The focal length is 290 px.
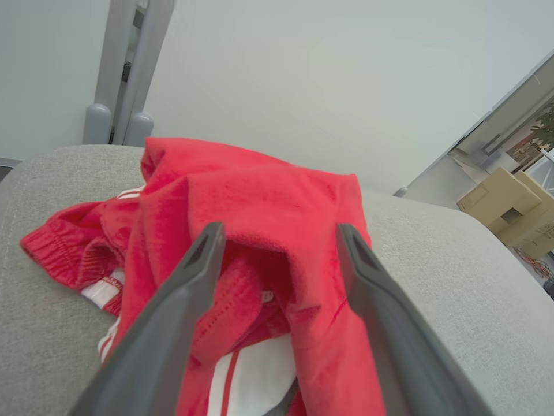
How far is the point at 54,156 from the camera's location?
259 mm

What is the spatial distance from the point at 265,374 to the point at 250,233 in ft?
0.389

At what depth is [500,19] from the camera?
0.651 meters

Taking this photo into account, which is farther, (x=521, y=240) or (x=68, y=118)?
(x=521, y=240)

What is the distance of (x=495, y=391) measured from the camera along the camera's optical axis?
312mm

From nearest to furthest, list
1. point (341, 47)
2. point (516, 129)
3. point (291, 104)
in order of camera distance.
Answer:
point (341, 47)
point (291, 104)
point (516, 129)

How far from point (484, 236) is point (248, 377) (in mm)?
798

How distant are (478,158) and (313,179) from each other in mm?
4983

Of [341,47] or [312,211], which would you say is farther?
[341,47]

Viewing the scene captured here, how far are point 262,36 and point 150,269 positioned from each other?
1.633ft

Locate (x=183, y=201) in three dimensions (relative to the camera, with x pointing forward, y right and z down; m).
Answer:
(0.136, -0.045, -0.003)

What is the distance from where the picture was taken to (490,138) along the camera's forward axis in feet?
13.037

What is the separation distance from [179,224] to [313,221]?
65 mm

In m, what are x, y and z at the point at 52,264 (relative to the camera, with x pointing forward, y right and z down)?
(0.165, -0.136, 0.034)

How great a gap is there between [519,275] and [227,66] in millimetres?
803

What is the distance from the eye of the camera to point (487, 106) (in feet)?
2.925

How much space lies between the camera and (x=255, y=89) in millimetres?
573

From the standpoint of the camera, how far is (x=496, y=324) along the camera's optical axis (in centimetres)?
42.9

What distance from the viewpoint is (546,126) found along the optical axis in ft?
11.563

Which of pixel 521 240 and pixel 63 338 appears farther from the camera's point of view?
pixel 521 240

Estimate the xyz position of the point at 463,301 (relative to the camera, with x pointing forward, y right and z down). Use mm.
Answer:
(420, 275, 139)

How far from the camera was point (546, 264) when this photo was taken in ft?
8.680

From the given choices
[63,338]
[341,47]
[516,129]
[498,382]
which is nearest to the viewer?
[63,338]
